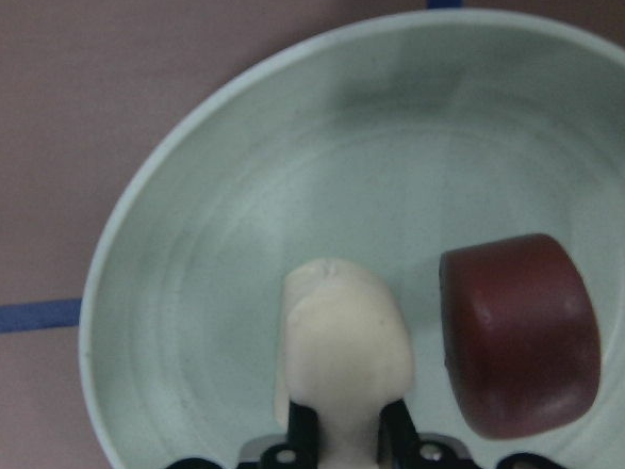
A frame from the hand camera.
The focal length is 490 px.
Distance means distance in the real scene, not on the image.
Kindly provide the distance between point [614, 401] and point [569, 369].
About 0.067 meters

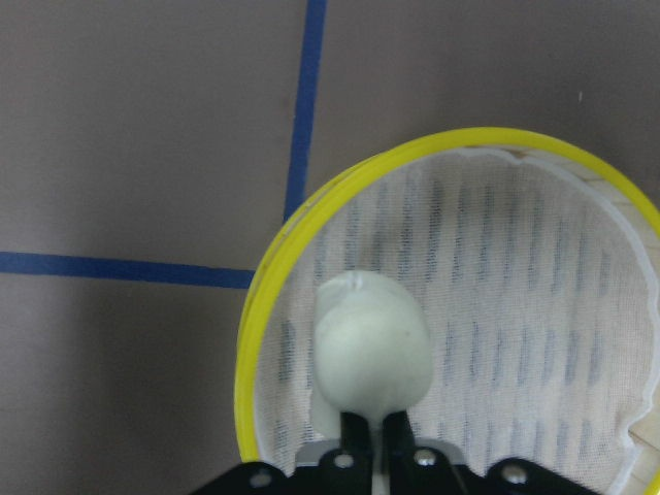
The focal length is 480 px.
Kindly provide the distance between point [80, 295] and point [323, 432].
About 0.142 meters

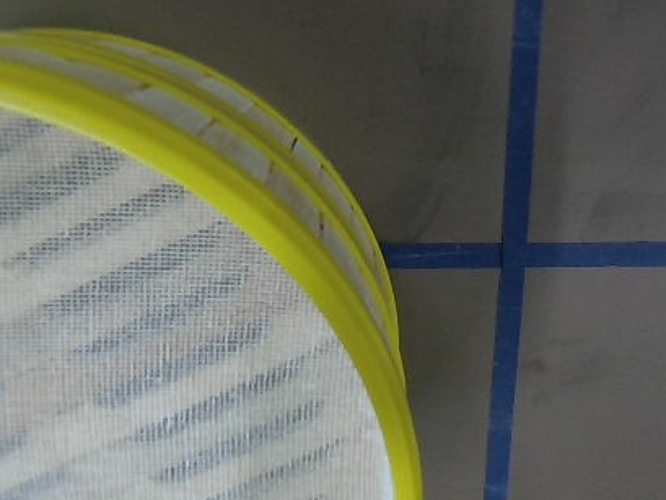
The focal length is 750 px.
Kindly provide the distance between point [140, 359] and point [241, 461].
About 0.040 meters

